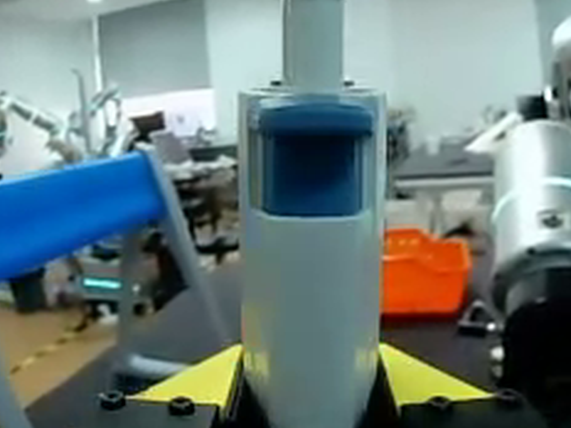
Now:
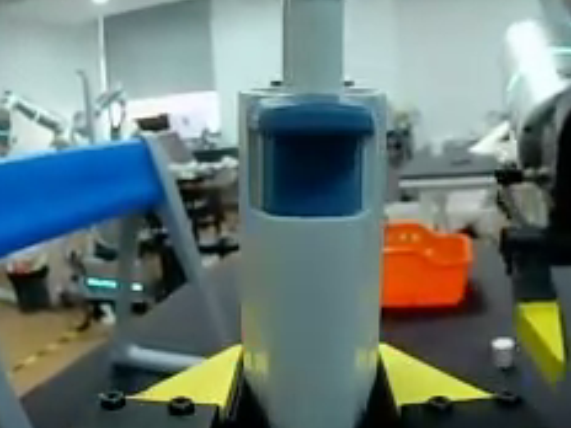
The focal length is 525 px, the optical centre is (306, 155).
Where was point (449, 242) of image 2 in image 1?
[447, 248]
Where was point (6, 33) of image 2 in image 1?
[0, 32]
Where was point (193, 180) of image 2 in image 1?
[190, 180]
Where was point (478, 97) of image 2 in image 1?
[474, 92]
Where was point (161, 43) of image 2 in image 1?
[156, 40]
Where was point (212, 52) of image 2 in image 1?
[208, 49]
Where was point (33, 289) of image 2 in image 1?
[30, 289]
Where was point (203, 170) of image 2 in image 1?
[199, 170]
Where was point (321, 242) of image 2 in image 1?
moved
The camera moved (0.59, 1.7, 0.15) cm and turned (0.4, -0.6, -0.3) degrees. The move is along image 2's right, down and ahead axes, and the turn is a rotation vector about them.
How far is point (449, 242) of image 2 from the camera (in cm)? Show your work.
Same point in image 1: (447, 248)
Lens distortion: small
Without the rotation = (447, 248) rotated by (-0.4, 0.6, 0.3) degrees = (453, 253)
Shift in y = 253 − 242 = 11 px
Pixels from centre = 253 − 155 = 98 px
Depth = (focal length × move down − pixels from centre × move ahead) / shift = (525 × 1.7 − 98 × 0.15) / 11 = (892.5 − 14.7) / 11 = 877.8 / 11 = 79.8 cm
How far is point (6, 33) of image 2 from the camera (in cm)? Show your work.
Same point in image 1: (0, 32)
Lens distortion: too large to triangulate
Estimated depth ≈ 494.2 cm
